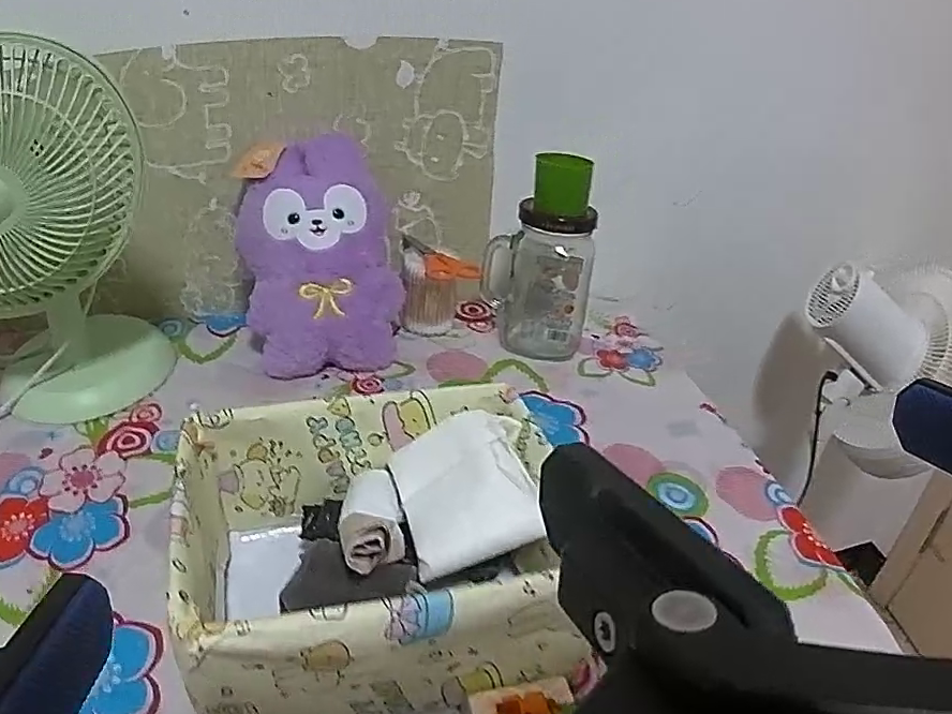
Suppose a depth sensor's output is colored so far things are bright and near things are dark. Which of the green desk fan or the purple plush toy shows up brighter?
The purple plush toy
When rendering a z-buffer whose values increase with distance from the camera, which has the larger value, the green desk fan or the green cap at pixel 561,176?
The green cap
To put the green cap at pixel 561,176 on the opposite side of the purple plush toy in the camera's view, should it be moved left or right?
Left
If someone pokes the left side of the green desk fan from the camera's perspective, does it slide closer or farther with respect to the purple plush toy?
Closer
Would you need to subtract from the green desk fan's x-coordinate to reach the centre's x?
No
